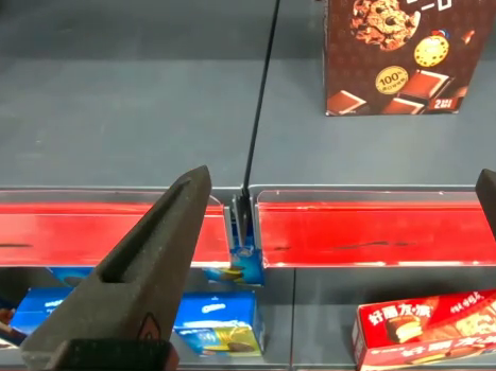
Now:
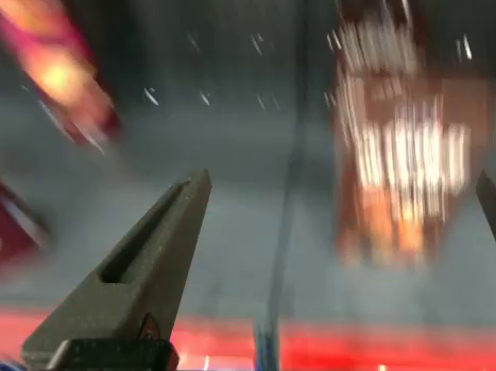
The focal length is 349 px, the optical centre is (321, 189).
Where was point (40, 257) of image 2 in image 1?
out of view
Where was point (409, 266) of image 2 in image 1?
[423, 126]
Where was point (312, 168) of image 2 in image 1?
[293, 35]
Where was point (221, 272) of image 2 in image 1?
[176, 145]
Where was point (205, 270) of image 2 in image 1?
[154, 144]
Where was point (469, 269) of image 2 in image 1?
out of view
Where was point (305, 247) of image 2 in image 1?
[286, 113]
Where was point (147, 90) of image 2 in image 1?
out of view
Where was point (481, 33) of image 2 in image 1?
out of view
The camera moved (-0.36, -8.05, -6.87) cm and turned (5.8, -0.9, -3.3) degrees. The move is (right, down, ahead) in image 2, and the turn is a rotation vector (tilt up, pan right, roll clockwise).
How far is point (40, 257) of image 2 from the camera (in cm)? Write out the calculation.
Match in image 1: out of view, so can't triangulate
Depth ≈ 29.6 cm
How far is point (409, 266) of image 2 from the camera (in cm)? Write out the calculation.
Match in image 1: (423, 126)
Lens distortion: small
With the camera's turn undone = (423, 126) rotated by (-5.8, 0.9, 3.3) degrees = (430, 168)
Disparity in y = 168 - 266 = -98 px
Pixels from centre = 168 - 189 = -21 px
Depth = (focal length · move down - pixels from centre · move ahead) / disparity = (349 · (-8.05) - (-21) · (-6.87)) / (-98) = (-2809.45 - 144.27) / (-98) = -2953.72 / (-98) = 30.1 cm
